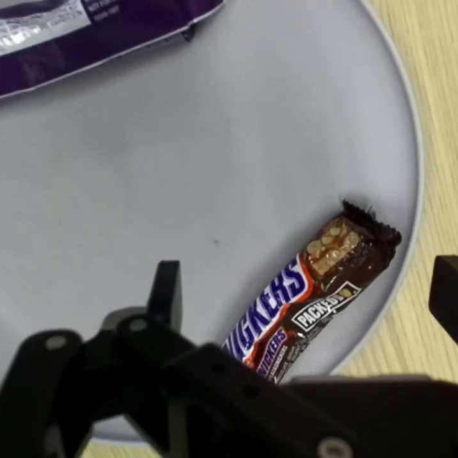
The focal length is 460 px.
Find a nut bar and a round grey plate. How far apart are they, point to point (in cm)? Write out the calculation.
Nut bar: at (349, 253), depth ≈ 21.0 cm
Round grey plate: at (185, 156), depth ≈ 22.5 cm
Offset across the image ≈ 8.8 cm
Depth offset = 22.5 − 21.0 = 1.5 cm
Straight-line distance = √(offset across the image² + depth offset²) = √(8.8² + 1.5²) = 8.9 cm
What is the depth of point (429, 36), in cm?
21.6
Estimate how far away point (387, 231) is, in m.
0.209
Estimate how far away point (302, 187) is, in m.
0.229
